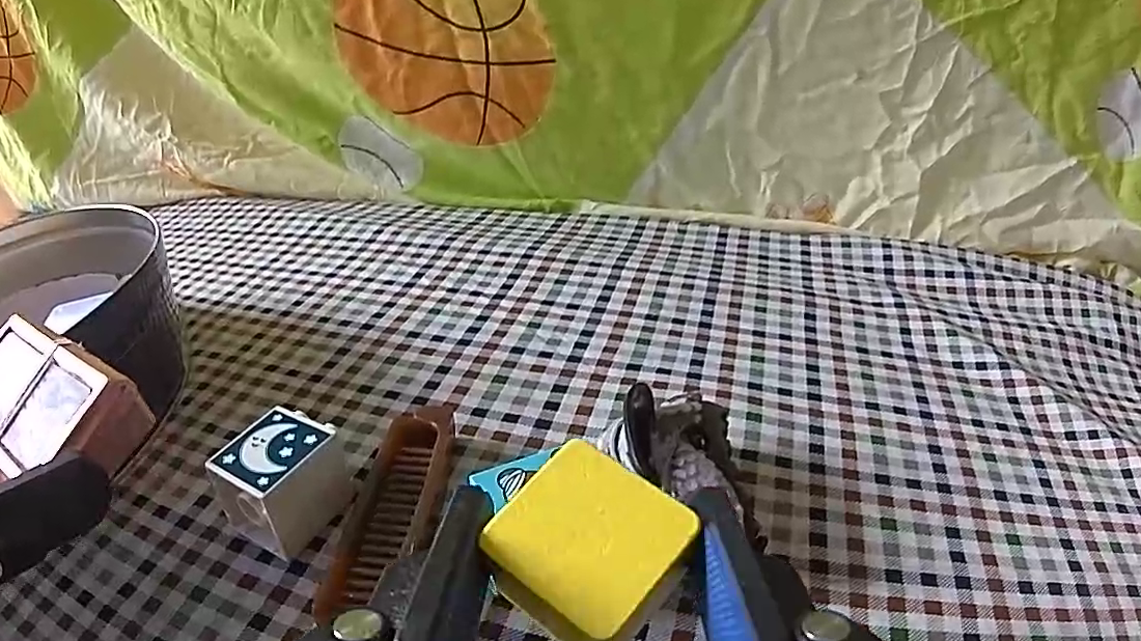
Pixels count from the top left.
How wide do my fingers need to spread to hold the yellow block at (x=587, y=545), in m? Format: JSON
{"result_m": 0.031}
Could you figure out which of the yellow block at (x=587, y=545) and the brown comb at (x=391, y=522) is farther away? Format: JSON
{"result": "brown comb"}
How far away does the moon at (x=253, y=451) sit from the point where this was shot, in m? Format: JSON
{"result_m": 0.187}
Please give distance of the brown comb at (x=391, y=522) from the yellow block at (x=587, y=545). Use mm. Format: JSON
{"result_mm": 112}
